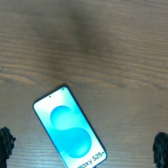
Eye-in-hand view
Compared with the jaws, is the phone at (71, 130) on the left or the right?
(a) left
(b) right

(a)

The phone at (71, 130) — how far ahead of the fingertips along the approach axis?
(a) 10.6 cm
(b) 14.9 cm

(b)

